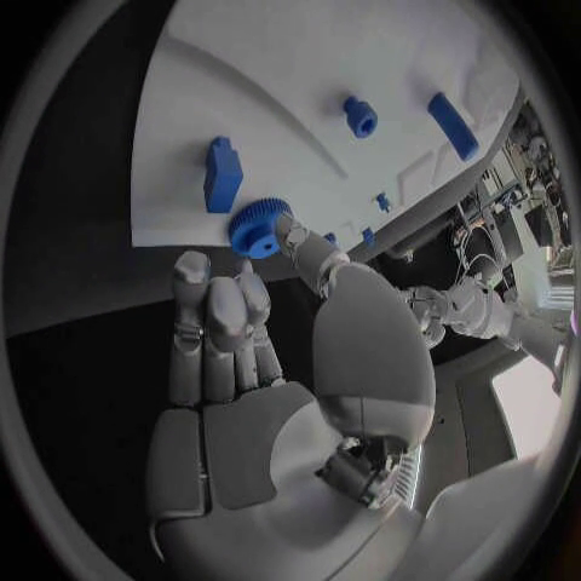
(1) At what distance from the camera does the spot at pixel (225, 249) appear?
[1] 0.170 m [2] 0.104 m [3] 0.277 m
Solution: 1
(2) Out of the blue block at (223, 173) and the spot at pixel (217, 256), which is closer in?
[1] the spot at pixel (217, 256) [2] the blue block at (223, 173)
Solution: 2
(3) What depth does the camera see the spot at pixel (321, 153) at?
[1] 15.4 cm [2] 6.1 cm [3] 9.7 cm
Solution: 3
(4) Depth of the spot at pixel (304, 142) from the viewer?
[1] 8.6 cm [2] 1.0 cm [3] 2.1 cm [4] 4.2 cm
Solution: 1
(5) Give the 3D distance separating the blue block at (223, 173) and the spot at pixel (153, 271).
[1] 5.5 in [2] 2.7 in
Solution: 1
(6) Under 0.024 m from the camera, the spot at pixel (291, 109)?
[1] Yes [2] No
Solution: 2
